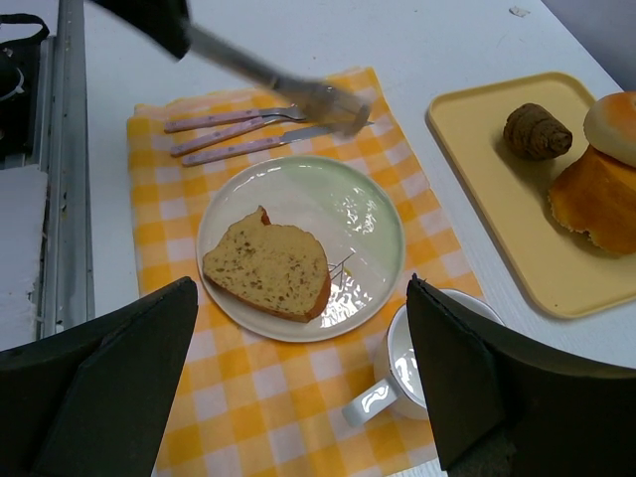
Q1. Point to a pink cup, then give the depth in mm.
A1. No pink cup in view.

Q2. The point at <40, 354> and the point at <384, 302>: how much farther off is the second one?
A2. Approx. 292 mm.

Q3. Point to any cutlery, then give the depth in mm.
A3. <233, 134>, 465 mm

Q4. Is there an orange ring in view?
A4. Nope.

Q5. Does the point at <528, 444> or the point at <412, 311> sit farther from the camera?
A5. The point at <412, 311>.

